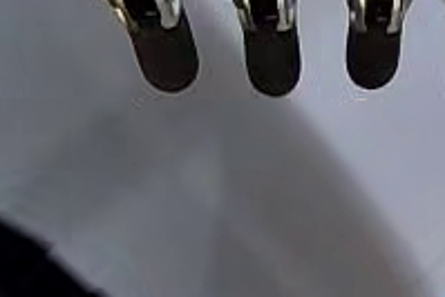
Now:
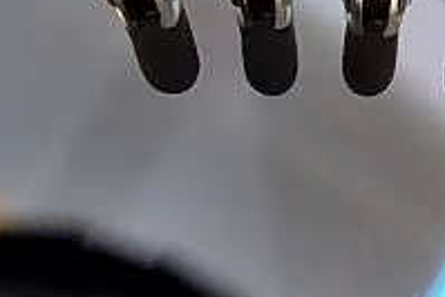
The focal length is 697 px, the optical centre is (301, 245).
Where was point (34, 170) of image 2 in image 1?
[2, 180]
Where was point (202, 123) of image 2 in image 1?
[173, 185]
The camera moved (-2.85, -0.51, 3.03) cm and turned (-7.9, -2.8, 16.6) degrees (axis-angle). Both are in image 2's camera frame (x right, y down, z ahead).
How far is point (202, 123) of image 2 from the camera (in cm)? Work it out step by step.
Same point in image 1: (173, 185)
Lens distortion: small
With the camera's turn undone = (173, 185) rotated by (7.9, 2.8, -16.6) degrees = (180, 124)
Disparity in x = 180 - 202 = -22 px
Pixels from centre = 180 - 301 = -121 px
Depth = (focal length * move right - pixels from centre * move ahead) / disparity = (697 * (-2.85) - (-121) * 3.03) / (-22) = (-1986.45 - (-366.63)) / (-22) = -1619.82 / (-22) = 73.6 cm
